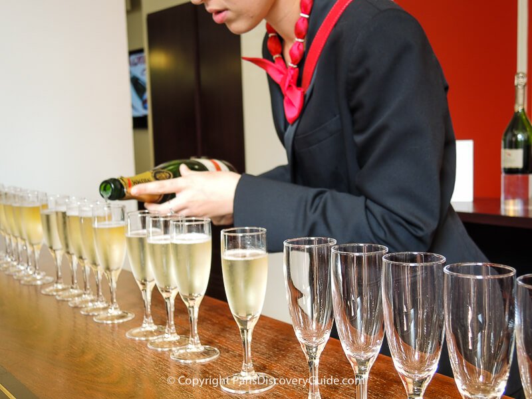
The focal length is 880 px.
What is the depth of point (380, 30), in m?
0.99
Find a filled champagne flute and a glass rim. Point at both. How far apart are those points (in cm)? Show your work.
Filled champagne flute: at (245, 298), depth ≈ 83.3 cm
Glass rim: at (477, 276), depth ≈ 66.3 cm
Gap across the image ≈ 18.2 cm
Depth gap = 83.3 − 66.3 = 17.0 cm
Total distance = √(gap across the image² + depth gap²) = √(18.2² + 17.0²) = 24.9 cm
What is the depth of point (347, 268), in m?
0.72
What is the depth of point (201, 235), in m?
0.89
